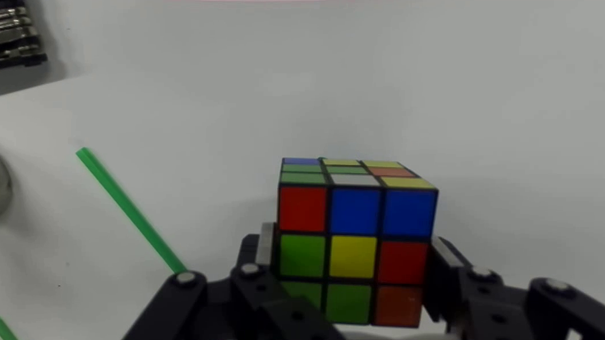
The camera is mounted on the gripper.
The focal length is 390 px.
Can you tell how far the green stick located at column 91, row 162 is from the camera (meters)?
0.28
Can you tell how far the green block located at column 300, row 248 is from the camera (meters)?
0.15
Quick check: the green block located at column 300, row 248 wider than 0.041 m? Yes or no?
no
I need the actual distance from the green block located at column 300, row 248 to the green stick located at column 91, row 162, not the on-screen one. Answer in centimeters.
19
